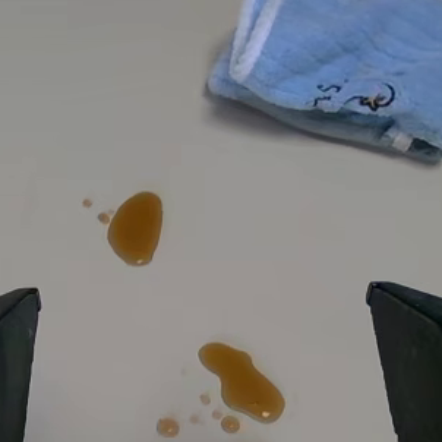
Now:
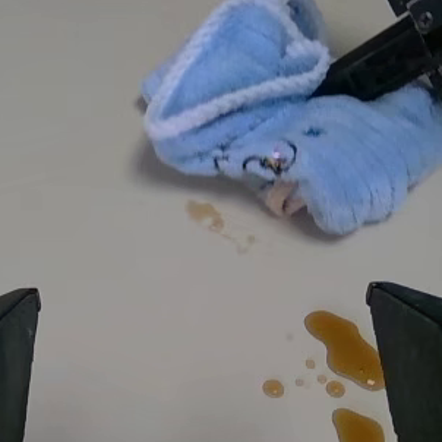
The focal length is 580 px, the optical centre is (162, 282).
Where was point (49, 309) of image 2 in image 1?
out of view
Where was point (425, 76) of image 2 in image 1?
moved
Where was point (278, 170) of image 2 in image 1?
moved
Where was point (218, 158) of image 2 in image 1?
moved
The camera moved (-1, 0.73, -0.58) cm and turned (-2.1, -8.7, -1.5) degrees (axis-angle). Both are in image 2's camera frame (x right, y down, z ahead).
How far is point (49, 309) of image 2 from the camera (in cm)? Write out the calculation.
Same point in image 1: out of view, so can't triangulate
Depth: about 28.8 cm
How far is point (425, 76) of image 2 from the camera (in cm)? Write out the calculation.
Same point in image 1: it moved, so can't triangulate
Depth: about 32.7 cm
